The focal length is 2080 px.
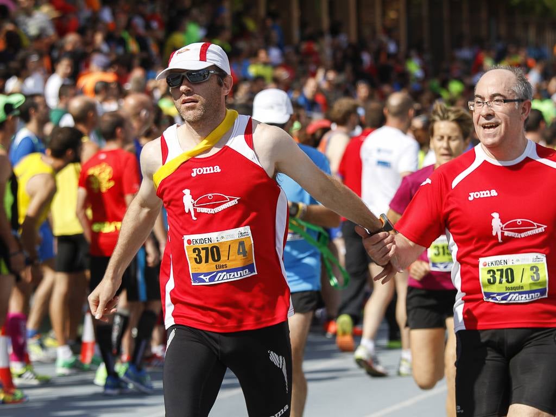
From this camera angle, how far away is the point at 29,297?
1806 cm

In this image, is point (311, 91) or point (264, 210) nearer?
point (264, 210)

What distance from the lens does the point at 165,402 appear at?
8836mm

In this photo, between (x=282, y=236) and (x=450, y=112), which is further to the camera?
(x=450, y=112)

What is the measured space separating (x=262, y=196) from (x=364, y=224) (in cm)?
77

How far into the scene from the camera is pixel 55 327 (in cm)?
1847

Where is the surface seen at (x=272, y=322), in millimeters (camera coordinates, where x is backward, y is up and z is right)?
(-9141, -502, -25)

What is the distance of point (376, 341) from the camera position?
2198 centimetres

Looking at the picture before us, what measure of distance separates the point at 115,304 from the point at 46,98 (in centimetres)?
1704

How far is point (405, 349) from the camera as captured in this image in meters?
18.3

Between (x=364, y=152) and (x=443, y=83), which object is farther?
(x=443, y=83)

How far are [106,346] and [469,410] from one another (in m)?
7.84

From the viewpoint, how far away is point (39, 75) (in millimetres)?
26703

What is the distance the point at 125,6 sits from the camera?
36.8 meters

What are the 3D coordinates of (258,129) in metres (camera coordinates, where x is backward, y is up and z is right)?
(-9.20, 0.35, -0.09)

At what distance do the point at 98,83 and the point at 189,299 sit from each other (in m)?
15.4

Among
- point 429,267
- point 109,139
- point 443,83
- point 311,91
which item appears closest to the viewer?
point 429,267

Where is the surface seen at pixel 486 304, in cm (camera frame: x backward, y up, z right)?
(-915, -42, 92)

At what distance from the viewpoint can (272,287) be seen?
917cm

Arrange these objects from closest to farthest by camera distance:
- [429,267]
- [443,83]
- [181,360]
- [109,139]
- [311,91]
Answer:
1. [181,360]
2. [429,267]
3. [109,139]
4. [311,91]
5. [443,83]

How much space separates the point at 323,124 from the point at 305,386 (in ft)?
39.7

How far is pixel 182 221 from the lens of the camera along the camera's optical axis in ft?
29.8

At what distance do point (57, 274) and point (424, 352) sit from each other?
21.5 ft
